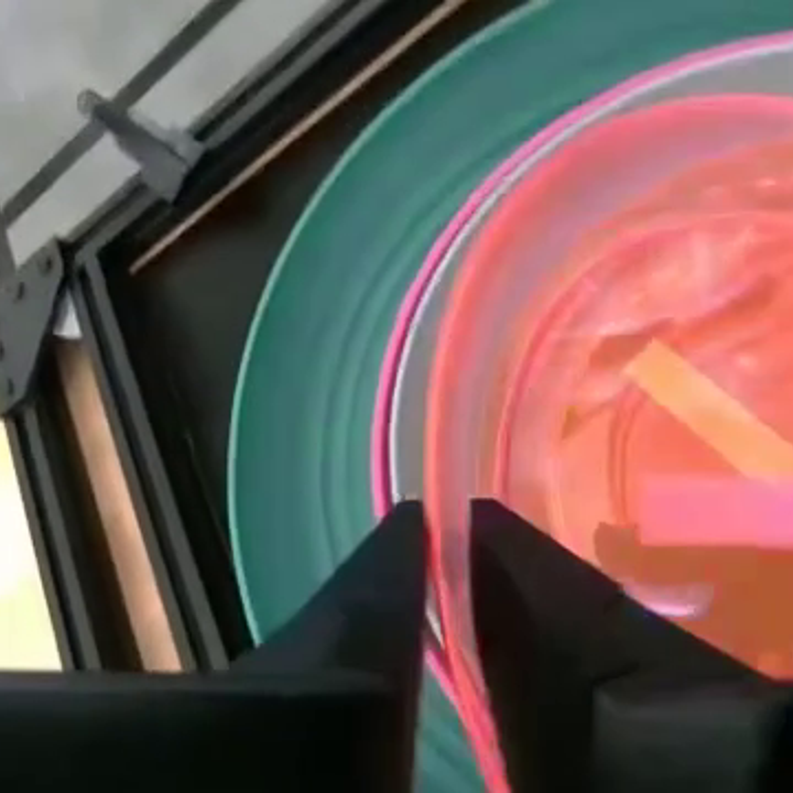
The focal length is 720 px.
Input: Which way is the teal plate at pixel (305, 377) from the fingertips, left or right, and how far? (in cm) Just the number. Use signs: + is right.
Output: -3.3
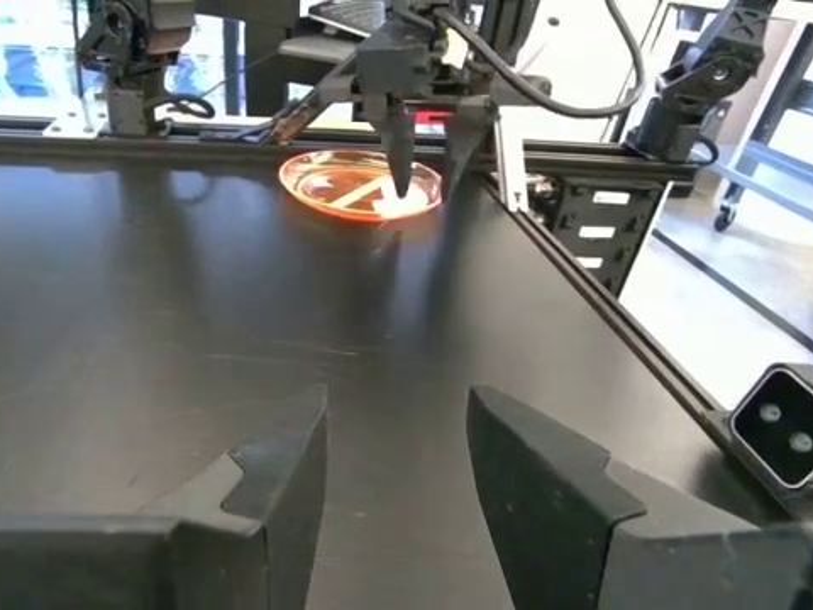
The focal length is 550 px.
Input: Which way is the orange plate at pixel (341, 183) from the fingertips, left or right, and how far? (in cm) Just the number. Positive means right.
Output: -1.6
